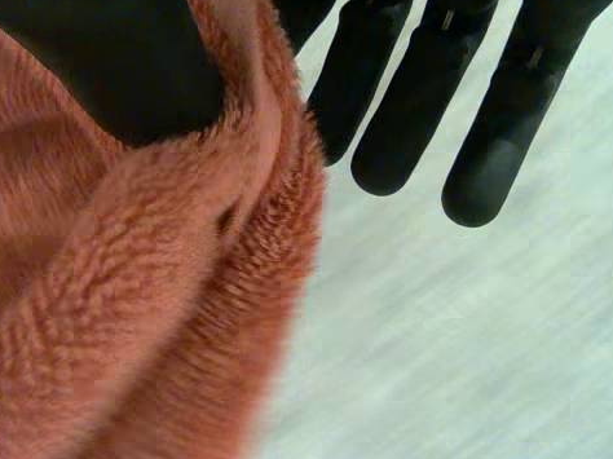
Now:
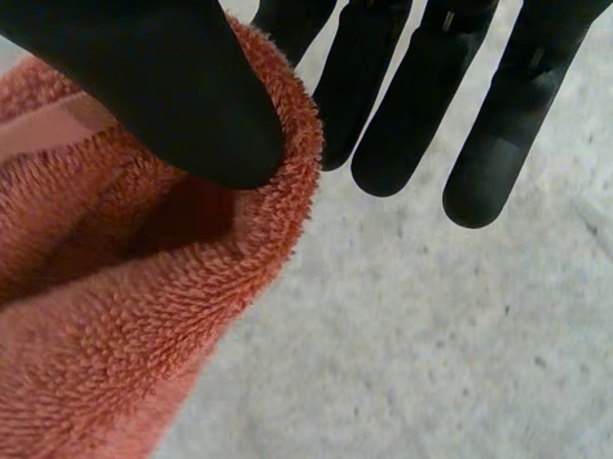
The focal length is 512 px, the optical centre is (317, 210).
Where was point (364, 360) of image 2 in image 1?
[515, 382]
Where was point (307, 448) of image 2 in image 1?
out of view
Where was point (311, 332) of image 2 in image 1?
[443, 363]
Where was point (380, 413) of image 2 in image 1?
[552, 440]
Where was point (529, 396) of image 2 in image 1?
out of view
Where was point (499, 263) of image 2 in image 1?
out of view
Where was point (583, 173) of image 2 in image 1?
out of view
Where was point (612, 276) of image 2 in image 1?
out of view
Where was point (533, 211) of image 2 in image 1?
out of view
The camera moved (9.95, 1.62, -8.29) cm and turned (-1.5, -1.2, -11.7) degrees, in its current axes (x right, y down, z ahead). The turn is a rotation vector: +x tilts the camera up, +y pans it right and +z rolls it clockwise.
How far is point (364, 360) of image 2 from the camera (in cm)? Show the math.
In image 1: (515, 382)
Lens distortion: small
Corrected for the turn = (515, 382) rotated by (1.5, 1.2, 11.7) degrees = (488, 406)
Disparity in x = 488 - 364 = 124 px
Pixels from centre = 488 - 317 = 171 px
Depth = (focal length * move right - pixels from centre * move ahead) / disparity = (512 * 9.95 - 171 * (-8.29)) / 124 = (5094.4 - (-1417.59)) / 124 = 6511.99 / 124 = 52.5 cm
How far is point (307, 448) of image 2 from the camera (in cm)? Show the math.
In image 1: out of view, so can't triangulate
Depth by eye ~ 51.0 cm
